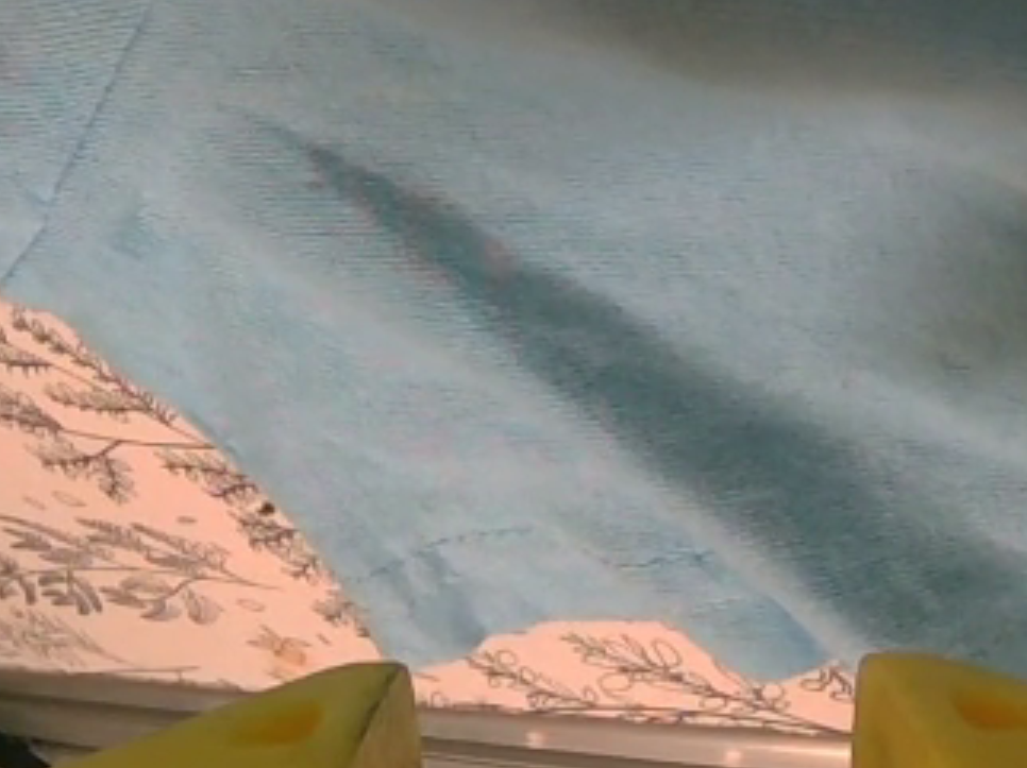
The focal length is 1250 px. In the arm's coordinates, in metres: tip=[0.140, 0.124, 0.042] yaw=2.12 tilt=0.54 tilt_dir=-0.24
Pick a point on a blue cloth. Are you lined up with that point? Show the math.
Blue cloth: pixel (821, 65)
Spot straight below the gripper: (780, 357)
Error right in the picture ~ 0.000 m
Error up in the picture ~ 0.035 m
Picture right, in the arm's axes = (cos(yaw), sin(yaw)) = (cos(2.12), sin(2.12)) = (-0.522, 0.853)
Picture up, in the arm's axes = (-sin(yaw), cos(yaw)) = (-0.853, -0.522)
Move = error right * picture right + error up * picture up = 0.000 * (-0.522, 0.853) + 0.035 * (-0.853, -0.522) = (-0.030, -0.018) m
Target = tip + move = (0.140, 0.124) + (-0.030, -0.018) = (0.110, 0.106) m
Length of the move = sqrt((-0.030)**2 + (-0.018)**2) = 0.035 m
Lined up (within 0.02 m)? 0.035 >= 0.02, so no
